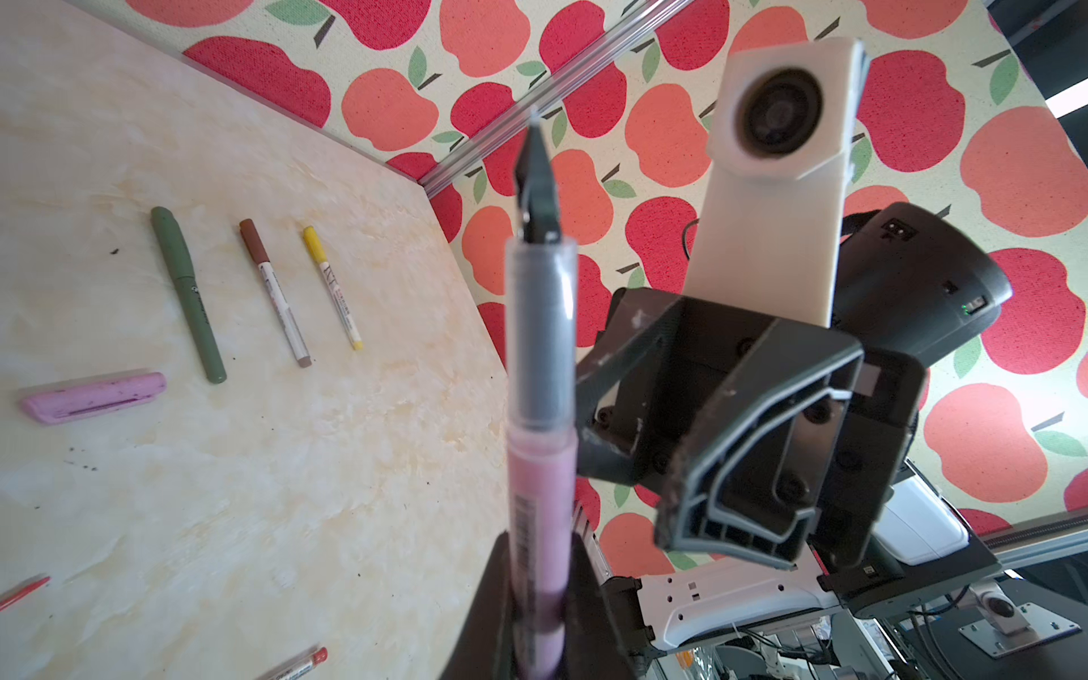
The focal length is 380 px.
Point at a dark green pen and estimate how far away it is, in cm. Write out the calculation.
Location: (168, 232)
Opposite edges: (159, 207), (220, 382)
Size in the image = sqrt((220 - 159)^2 + (382 - 207)^2) = 185 px
Real size: about 13.8 cm
Depth = focal length * real size / size in the image = 380 * 13.8 / 185 = 28.3 cm
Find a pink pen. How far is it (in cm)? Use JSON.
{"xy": [542, 256], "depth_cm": 5.1}
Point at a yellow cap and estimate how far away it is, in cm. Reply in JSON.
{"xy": [311, 239], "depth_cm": 43.2}
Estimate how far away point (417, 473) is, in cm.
43.4
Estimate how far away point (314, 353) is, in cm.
38.0
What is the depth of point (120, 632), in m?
0.198
